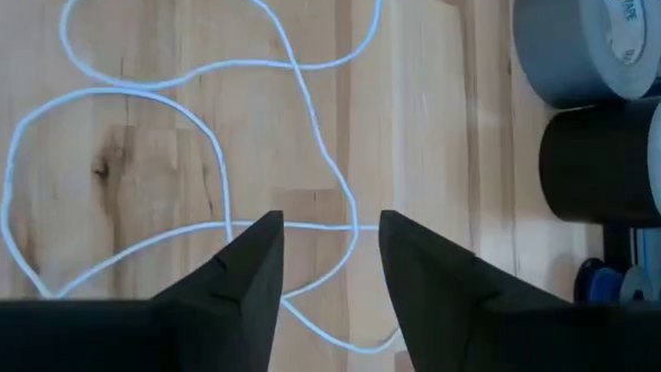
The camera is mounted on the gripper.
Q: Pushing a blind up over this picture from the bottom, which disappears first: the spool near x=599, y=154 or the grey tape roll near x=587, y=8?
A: The spool.
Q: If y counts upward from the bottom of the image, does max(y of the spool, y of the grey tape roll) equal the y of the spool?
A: No.
